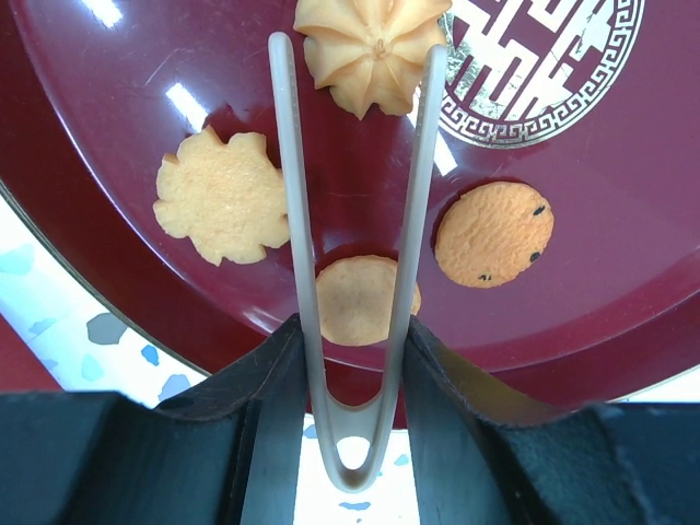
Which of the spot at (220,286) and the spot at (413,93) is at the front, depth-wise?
The closer one is the spot at (413,93).
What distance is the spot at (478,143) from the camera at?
About 14.1 centimetres.
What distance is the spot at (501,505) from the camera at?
The spot at (501,505) sits about 5.6 centimetres away.
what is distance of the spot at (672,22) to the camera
It's roughly 12.7 centimetres from the lens.
